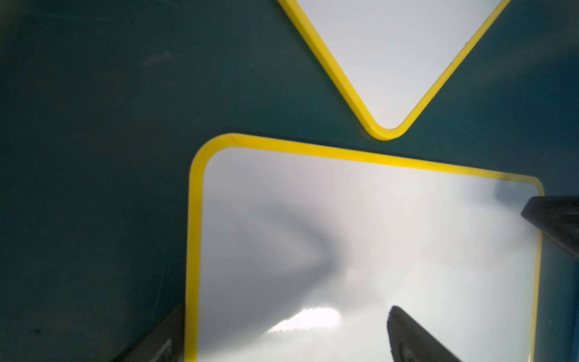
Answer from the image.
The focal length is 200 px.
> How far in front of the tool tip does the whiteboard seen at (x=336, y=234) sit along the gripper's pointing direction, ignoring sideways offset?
Approximately 32mm.
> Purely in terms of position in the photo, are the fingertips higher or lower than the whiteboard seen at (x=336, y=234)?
Lower.
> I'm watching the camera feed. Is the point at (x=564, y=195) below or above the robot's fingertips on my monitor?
Above.
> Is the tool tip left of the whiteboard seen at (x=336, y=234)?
Yes.
